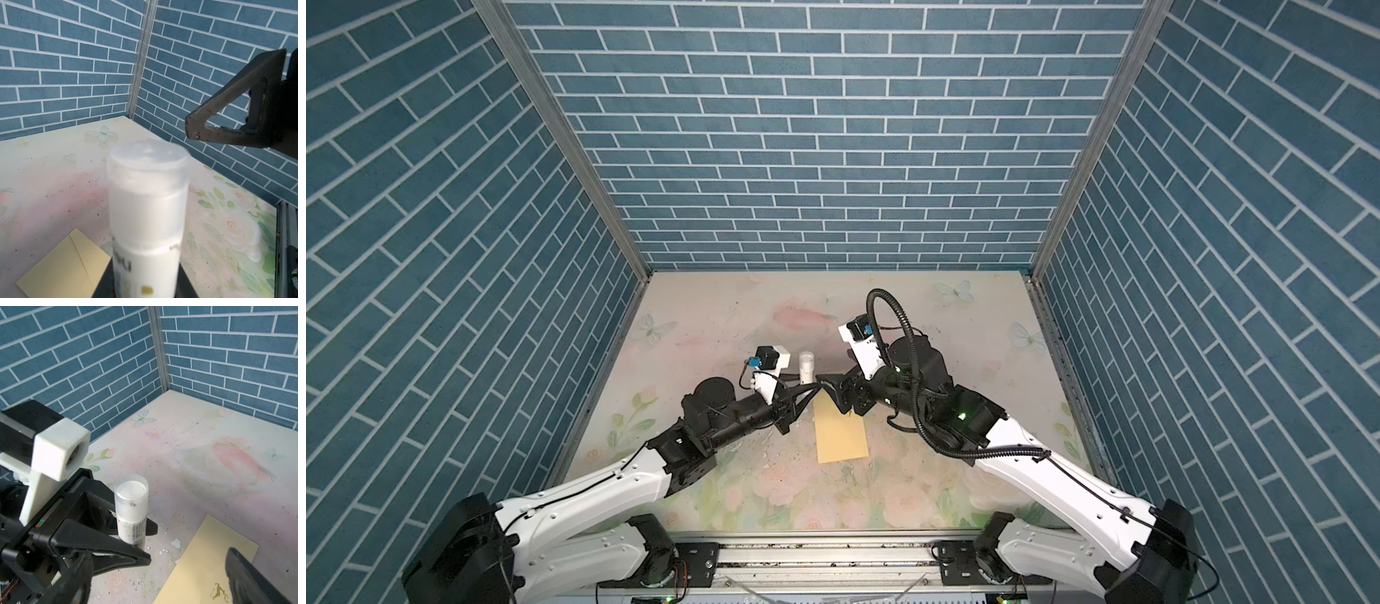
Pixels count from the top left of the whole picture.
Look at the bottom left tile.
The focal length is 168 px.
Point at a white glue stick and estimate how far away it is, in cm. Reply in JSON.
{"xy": [132, 510], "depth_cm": 11.9}
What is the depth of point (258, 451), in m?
0.474
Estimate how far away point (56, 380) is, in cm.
54.6
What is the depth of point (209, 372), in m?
0.633
